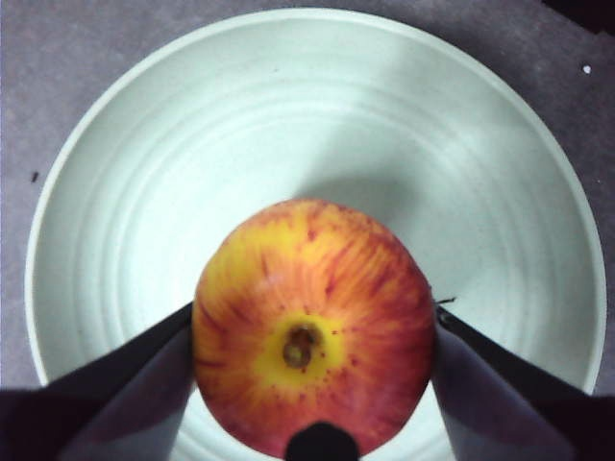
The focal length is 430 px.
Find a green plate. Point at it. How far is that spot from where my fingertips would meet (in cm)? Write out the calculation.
Where the fingertips would meet: pixel (314, 312), depth: about 13.4 cm
Green plate: pixel (144, 192), depth: about 16.7 cm
Forward = object depth - fingertip depth = 16.7 - 13.4 = 3.3 cm
Right of the fingertips: about -6.5 cm
Down from the fingertips: about -4.0 cm
Total distance = sqrt(forward^2 + right^2 + down^2) = sqrt(3.3^2 + (-6.5)^2 + (-4.0)^2) = 8.3 cm
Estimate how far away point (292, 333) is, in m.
0.100
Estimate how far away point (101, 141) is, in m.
0.155
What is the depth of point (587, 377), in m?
0.143
